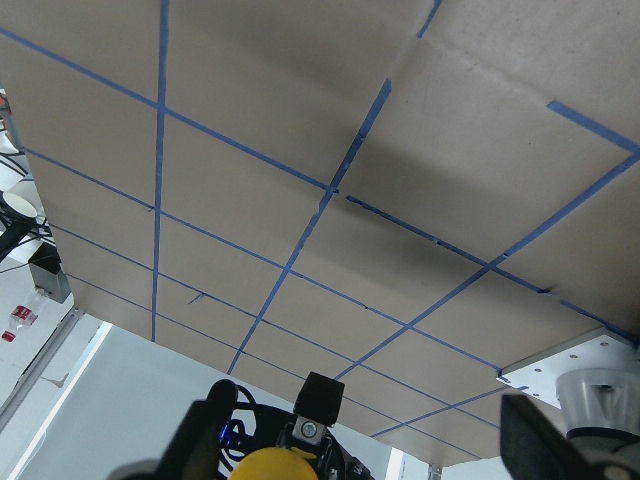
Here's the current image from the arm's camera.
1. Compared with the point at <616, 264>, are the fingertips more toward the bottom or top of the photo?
bottom
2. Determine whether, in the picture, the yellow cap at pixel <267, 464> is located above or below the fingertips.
below
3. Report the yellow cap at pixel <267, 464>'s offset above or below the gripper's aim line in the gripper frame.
35 millimeters down
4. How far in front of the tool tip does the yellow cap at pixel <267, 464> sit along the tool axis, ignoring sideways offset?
22 millimeters
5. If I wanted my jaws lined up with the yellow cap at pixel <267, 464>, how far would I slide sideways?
34 millimeters left
